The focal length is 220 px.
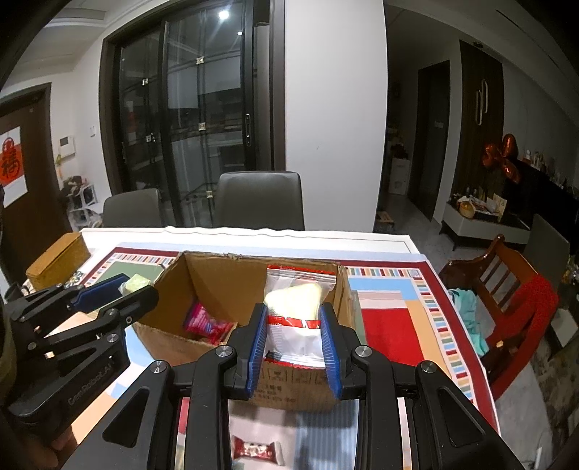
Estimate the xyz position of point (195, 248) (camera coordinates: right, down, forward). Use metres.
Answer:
(-0.268, -0.002, 0.578)

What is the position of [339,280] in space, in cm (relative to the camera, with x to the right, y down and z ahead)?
(5.8, 3.8, 27.1)

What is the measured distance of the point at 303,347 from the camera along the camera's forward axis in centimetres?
10.6

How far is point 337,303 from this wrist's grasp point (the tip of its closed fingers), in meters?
0.158

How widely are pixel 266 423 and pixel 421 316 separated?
1.083ft

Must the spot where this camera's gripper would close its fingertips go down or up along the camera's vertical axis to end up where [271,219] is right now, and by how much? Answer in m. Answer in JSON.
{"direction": "up", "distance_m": 0.155}

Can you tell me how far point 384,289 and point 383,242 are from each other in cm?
20.7

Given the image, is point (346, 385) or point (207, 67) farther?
point (207, 67)

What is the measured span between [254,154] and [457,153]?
199.5 centimetres

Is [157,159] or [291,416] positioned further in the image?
[157,159]

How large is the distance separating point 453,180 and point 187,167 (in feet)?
8.173

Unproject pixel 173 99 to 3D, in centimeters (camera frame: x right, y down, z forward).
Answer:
(-83.6, -104.6, 113.9)

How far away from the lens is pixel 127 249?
0.578 metres

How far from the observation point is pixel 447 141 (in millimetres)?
1838

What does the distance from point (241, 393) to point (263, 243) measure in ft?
1.792

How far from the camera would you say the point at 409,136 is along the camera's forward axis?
2.748 meters

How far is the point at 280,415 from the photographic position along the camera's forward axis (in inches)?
9.14

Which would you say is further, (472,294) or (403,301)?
(472,294)

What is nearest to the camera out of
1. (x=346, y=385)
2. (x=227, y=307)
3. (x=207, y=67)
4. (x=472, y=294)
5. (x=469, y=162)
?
(x=346, y=385)

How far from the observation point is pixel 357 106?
1024mm

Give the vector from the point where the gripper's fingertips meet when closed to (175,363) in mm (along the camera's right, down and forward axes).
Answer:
(-132, 92, 71)

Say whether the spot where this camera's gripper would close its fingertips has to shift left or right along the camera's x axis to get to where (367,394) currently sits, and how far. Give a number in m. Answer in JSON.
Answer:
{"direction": "right", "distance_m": 0.021}

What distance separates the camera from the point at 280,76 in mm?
974

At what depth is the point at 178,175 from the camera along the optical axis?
4.813 feet

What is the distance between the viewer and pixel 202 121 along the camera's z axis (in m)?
1.229

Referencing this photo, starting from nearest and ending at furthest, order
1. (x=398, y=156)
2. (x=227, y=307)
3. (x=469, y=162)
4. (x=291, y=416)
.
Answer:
(x=291, y=416)
(x=227, y=307)
(x=469, y=162)
(x=398, y=156)

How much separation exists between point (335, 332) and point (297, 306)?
0.034 m
